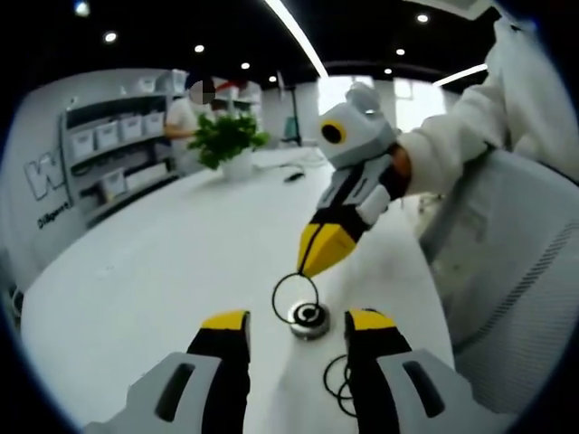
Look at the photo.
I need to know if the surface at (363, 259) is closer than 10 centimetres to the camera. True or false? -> false
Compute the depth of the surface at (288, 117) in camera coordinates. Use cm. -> 187.1 centimetres
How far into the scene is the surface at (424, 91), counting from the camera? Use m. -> 3.314 metres
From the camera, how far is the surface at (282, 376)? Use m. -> 0.126 metres
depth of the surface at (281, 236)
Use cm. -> 33.9 centimetres
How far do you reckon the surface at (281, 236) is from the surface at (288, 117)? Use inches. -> 75.5 inches
